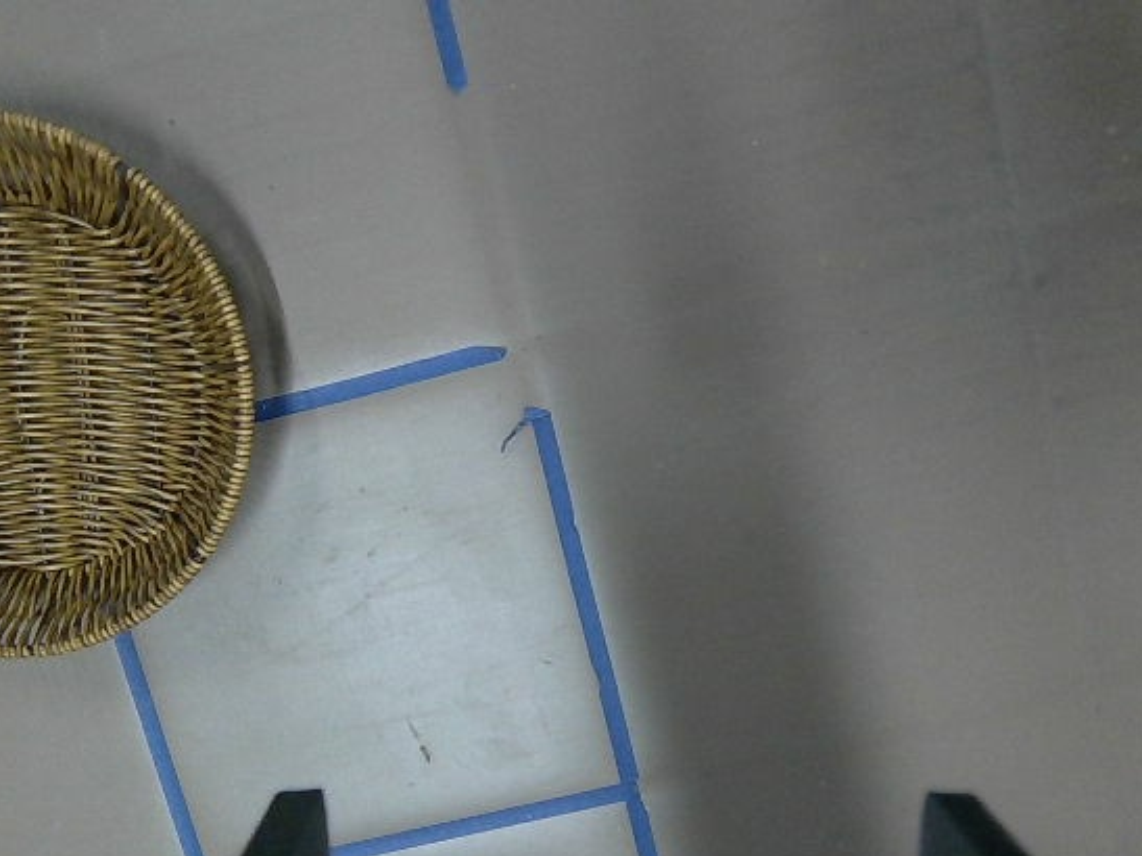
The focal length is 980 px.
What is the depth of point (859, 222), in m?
0.453
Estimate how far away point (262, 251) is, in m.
0.465
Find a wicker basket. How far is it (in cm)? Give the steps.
Pixel: (28, 272)
Edges: (51, 126), (51, 652)
Apparent size = 652 − 126 = 526 px
Actual size ≈ 24.1 cm
Depth = focal length × actual size ÷ apparent size = 980 × 24.1 ÷ 526 = 44.9 cm
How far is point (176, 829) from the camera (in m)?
0.521
